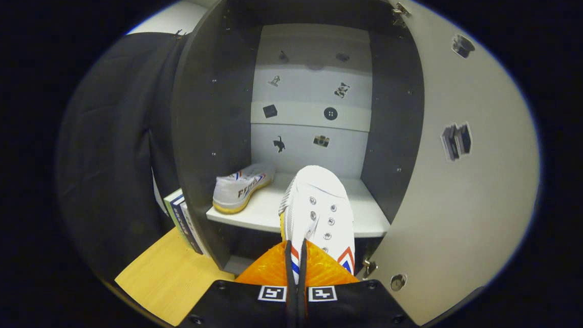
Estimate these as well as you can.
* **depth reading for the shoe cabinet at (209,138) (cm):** 28.4
